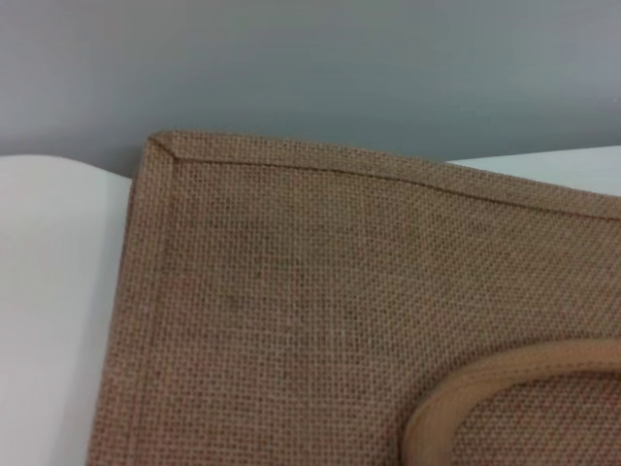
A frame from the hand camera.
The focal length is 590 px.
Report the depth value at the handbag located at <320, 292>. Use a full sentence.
The photo places the handbag located at <320, 292> at a depth of 215 millimetres.
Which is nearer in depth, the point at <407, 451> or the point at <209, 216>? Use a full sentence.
Of the point at <407, 451> and the point at <209, 216>, nearest the camera position is the point at <407, 451>.
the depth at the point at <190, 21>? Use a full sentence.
In this image, the depth of the point at <190, 21> is roughly 219 millimetres.
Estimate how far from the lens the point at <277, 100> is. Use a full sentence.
From the viewpoint of this photo, the point at <277, 100> is 256 millimetres away.
